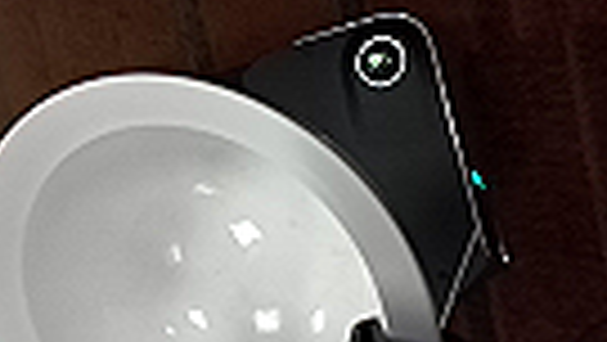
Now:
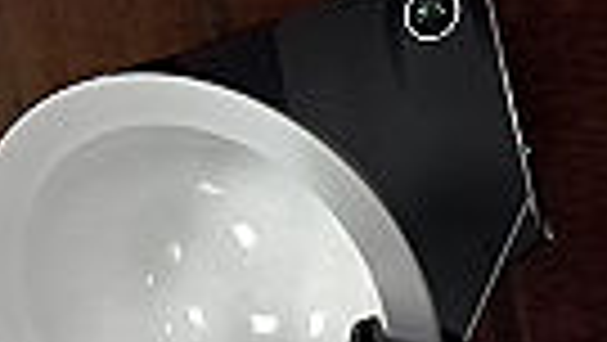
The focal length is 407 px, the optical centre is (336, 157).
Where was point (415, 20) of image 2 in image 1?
[366, 69]
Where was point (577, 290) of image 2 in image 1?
[550, 303]
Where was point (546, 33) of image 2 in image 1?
[504, 62]
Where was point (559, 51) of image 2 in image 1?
[518, 78]
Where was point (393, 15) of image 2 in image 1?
[347, 64]
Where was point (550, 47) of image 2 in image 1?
[509, 74]
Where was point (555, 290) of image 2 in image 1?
[529, 304]
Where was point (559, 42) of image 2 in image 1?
[517, 70]
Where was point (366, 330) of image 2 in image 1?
on the gripper
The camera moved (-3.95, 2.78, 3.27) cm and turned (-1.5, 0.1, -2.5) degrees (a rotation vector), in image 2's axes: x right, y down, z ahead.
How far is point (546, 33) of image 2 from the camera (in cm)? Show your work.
In image 1: (504, 62)
Lens distortion: small
With the camera's turn undone = (504, 62) rotated by (1.5, -0.1, 2.5) degrees = (508, 58)
Shift in x = 508 - 546 = -38 px
Pixels from centre = 508 - 336 = 172 px
Depth = (focal length * move right - pixels from centre * move ahead) / shift = (407 * (-3.95) - 172 * 3.27) / (-38) = (-1607.65 - 562.44) / (-38) = -2170.09 / (-38) = 57.1 cm
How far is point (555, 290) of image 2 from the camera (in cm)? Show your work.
In image 1: (529, 304)
Lens distortion: small
With the camera's turn undone = (529, 304) rotated by (1.5, -0.1, 2.5) degrees = (520, 300)
Shift in x = 520 - 555 = -35 px
Pixels from centre = 520 - 336 = 184 px
Depth = (focal length * move right - pixels from centre * move ahead) / shift = (407 * (-3.95) - 184 * 3.27) / (-35) = (-1607.65 - 601.68) / (-35) = -2209.33 / (-35) = 63.1 cm
